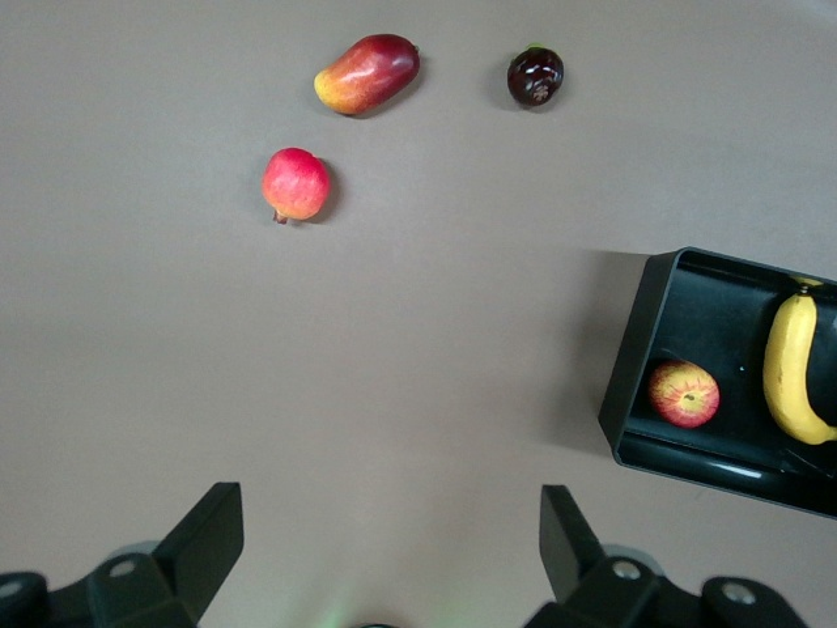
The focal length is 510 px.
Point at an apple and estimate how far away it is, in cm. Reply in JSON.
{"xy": [684, 393], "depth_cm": 56.8}
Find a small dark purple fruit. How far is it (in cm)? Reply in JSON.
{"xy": [536, 71], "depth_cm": 53.9}
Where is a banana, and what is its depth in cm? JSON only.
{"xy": [794, 323], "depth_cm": 57.5}
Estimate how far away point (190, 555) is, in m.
0.117
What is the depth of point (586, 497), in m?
0.662
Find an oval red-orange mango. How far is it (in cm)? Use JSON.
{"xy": [379, 66], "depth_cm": 54.8}
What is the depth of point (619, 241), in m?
0.609
